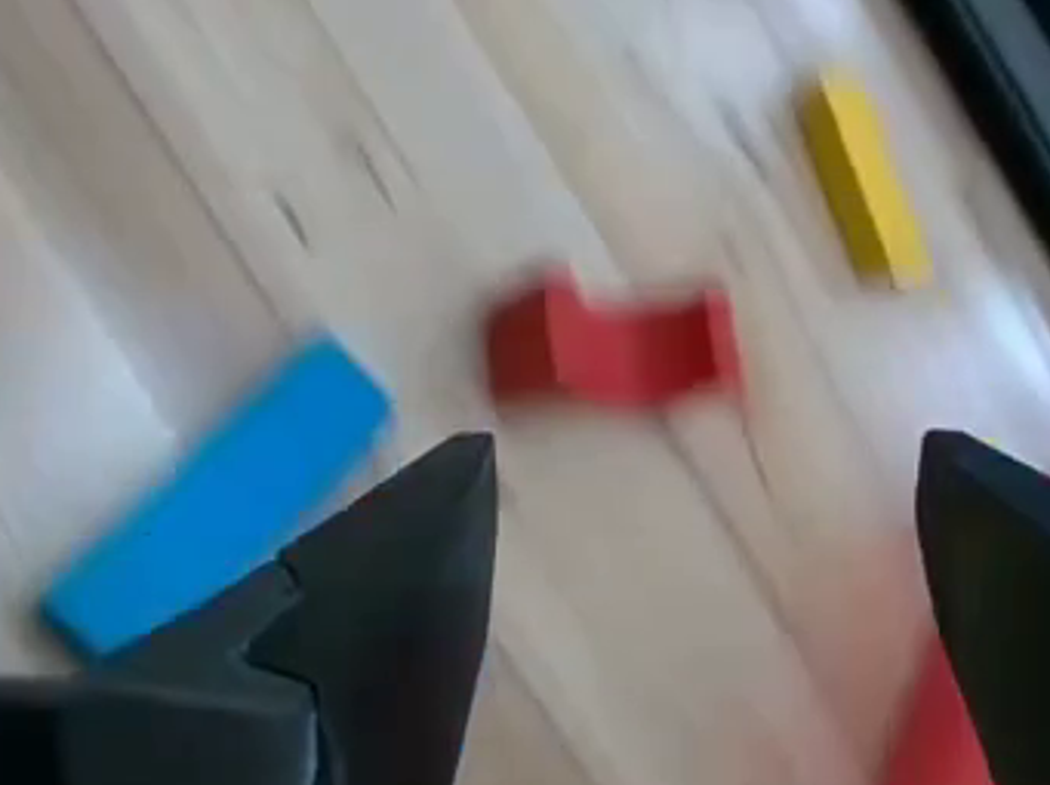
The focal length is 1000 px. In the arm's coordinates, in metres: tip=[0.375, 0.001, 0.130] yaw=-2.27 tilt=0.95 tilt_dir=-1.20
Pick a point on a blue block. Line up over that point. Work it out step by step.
Blue block: pixel (263, 472)
Going straight down, the gripper lands at: (299, 615)
Error right in the picture ≈ -0.016 m
Error up in the picture ≈ 0.025 m
Picture right, in the arm's axes = (cos(yaw), sin(yaw)) = (cos(-2.27), sin(-2.27)) = (-0.644, -0.765)
Picture up, in the arm's axes = (-sin(yaw), cos(yaw)) = (0.765, -0.644)
Move = error right · picture right + error up · picture up = -0.016 · (-0.644, -0.765) + 0.025 · (0.765, -0.644) = (0.029, -0.004) m
Target = tip + move = (0.375, 0.001) + (0.029, -0.004) = (0.404, -0.003) m
Length of the move = √(0.029² + (-0.004)²) = 0.029 m
Lined up before moving (within 0.02 m)? 0.029 ≥ 0.02, so no
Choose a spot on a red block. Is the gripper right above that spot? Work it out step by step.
Red block: pixel (632, 358)
Going straight down, the gripper lands at: (299, 615)
Error right in the picture ≈ 0.079 m
Error up in the picture ≈ 0.073 m
Picture right, in the arm's axes = (cos(yaw), sin(yaw)) = (cos(-2.27), sin(-2.27)) = (-0.644, -0.765)
Picture up, in the arm's axes = (-sin(yaw), cos(yaw)) = (0.765, -0.644)
Move = error right · picture right + error up · picture up = 0.079 · (-0.644, -0.765) + 0.073 · (0.765, -0.644) = (0.005, -0.107) m
Target = tip + move = (0.375, 0.001) + (0.005, -0.107) = (0.380, -0.106) m
Length of the move = √(0.005² + (-0.107)²) = 0.107 m
Lined up (within 0.02 m)? 0.107 ≥ 0.02, so no
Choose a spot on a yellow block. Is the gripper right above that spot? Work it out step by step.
Yellow block: pixel (835, 106)
Going straight down, the gripper lands at: (299, 615)
Error right in the picture ≈ 0.168 m
Error up in the picture ≈ 0.191 m
Picture right, in the arm's axes = (cos(yaw), sin(yaw)) = (cos(-2.27), sin(-2.27)) = (-0.644, -0.765)
Picture up, in the arm's axes = (-sin(yaw), cos(yaw)) = (0.765, -0.644)
Move = error right · picture right + error up · picture up = 0.168 · (-0.644, -0.765) + 0.191 · (0.765, -0.644) = (0.038, -0.252) m
Target = tip + move = (0.375, 0.001) + (0.038, -0.252) = (0.413, -0.251) m
Length of the move = √(0.038² + (-0.252)²) = 0.255 m
Lined up (within 0.02 m)? 0.255 ≥ 0.02, so no
